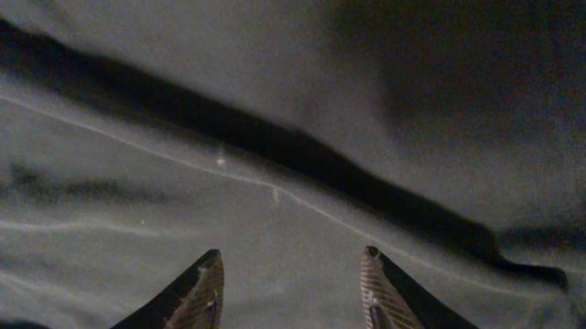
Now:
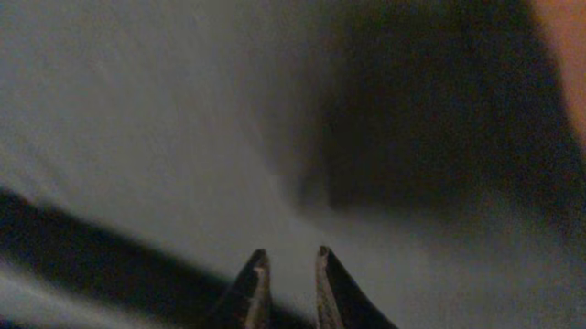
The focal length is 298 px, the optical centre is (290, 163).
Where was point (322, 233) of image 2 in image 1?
[320, 56]
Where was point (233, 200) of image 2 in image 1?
[231, 25]
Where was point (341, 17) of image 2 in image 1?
out of view
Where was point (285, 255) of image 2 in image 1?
[283, 83]
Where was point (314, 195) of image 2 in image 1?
[313, 13]
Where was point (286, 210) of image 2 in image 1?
[284, 33]
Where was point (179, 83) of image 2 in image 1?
out of view
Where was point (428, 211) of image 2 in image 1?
[424, 25]
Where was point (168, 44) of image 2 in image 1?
out of view
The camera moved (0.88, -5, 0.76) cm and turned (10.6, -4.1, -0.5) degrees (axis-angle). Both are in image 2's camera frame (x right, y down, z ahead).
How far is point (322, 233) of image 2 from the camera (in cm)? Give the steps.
In image 1: (320, 56)
Lens distortion: small
Corrected for the turn = (320, 56) rotated by (-10.6, 4.1, 0.5) degrees = (341, 115)
Parallax in y = 115 - 233 = -118 px
Pixels from centre = 115 - 163 = -48 px
Depth = (focal length * move down - pixels from centre * move ahead) / parallax = (298 * (-5) - (-48) * 0.76) / (-118) = (-1490 - (-36.48)) / (-118) = -1453.52 / (-118) = 12.3 cm
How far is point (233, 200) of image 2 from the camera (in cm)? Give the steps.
In image 1: (231, 25)
Lens distortion: small
Corrected for the turn = (231, 25) rotated by (-10.6, 4.1, 0.5) degrees = (257, 88)
Parallax in y = 88 - 200 = -112 px
Pixels from centre = 88 - 163 = -75 px
Depth = (focal length * move down - pixels from centre * move ahead) / parallax = (298 * (-5) - (-75) * 0.76) / (-112) = (-1490 - (-57)) / (-112) = -1433 / (-112) = 12.8 cm
